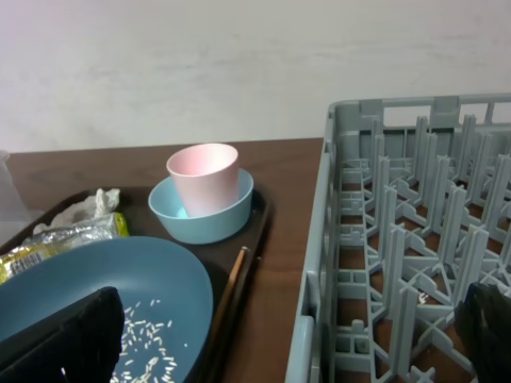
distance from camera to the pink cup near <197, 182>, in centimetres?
34.2 centimetres
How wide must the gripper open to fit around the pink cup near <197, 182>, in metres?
0.067 metres
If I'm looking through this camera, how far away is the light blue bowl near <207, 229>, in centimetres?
36.1 centimetres
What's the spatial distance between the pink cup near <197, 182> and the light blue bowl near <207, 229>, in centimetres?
5.3 centimetres
